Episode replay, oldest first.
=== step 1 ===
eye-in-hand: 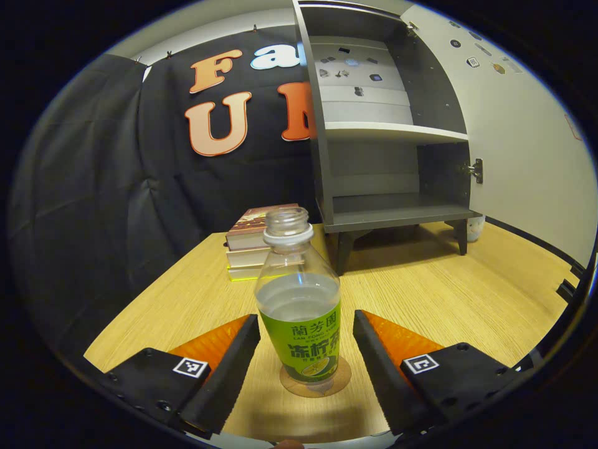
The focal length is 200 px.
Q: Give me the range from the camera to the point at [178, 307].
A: About 12.8 inches.
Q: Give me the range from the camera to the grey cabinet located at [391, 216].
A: About 14.2 inches from the camera.
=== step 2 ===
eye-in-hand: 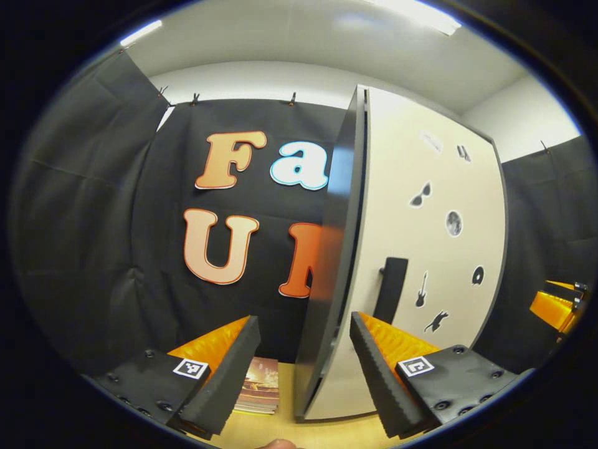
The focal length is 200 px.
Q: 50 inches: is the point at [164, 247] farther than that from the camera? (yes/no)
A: no
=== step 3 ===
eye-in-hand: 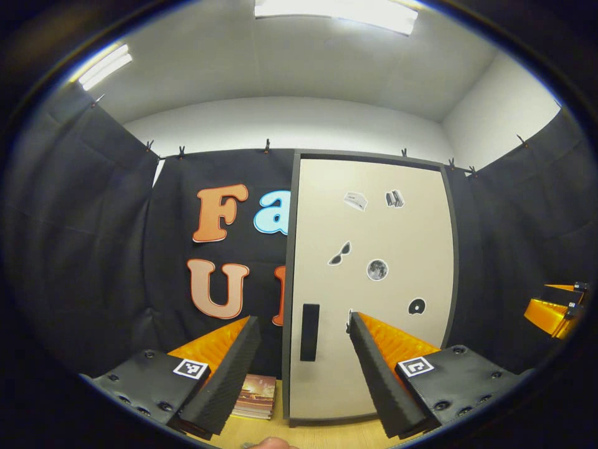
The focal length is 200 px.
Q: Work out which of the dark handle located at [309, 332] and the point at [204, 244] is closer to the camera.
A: The dark handle located at [309, 332], I think.
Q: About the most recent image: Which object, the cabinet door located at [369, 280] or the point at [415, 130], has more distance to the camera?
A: The point at [415, 130] is farther.
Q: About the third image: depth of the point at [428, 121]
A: 65.5 inches from the camera.
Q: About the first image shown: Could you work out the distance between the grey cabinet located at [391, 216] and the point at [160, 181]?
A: Just about 36.4 inches.
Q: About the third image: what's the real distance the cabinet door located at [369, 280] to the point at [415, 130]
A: I'd say 84.5 inches.
